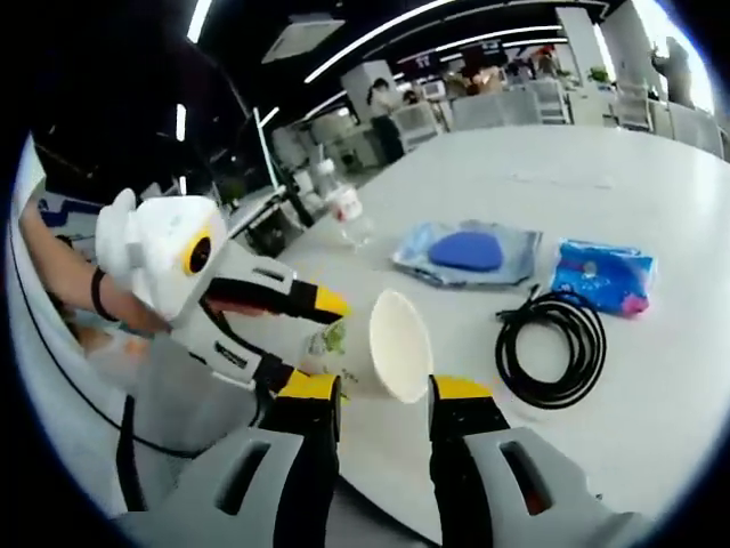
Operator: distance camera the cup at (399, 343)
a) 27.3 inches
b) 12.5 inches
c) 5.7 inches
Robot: c
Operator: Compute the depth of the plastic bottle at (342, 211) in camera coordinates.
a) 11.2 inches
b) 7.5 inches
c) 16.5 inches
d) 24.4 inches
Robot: c
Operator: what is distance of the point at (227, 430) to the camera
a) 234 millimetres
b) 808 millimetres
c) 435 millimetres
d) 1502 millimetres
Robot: a
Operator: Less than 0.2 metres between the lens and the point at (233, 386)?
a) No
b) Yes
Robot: a
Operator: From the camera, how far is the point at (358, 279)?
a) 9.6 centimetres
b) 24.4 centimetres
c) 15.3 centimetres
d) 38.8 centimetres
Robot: d
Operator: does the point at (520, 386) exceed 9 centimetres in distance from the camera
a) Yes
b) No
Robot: a
